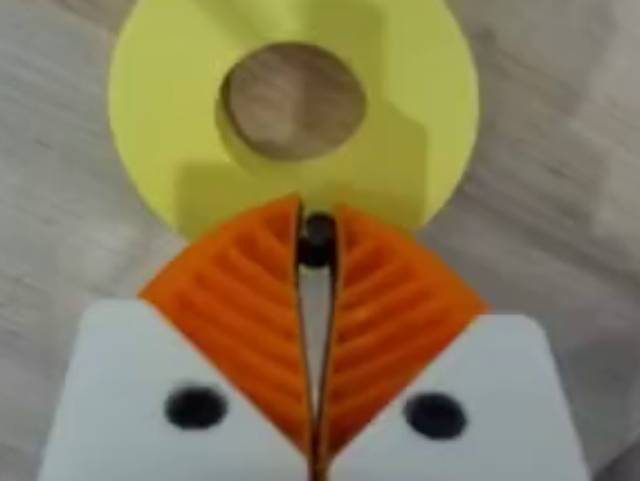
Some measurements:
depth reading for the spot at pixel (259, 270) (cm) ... 17.2
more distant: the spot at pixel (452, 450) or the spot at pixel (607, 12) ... spot at pixel (607, 12)
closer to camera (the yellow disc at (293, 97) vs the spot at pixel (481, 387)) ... spot at pixel (481, 387)
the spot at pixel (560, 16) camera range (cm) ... 19.9
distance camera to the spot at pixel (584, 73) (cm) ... 20.6
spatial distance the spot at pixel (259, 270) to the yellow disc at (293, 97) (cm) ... 5.6
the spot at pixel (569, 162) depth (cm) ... 21.8
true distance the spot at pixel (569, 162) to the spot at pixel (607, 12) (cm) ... 4.0
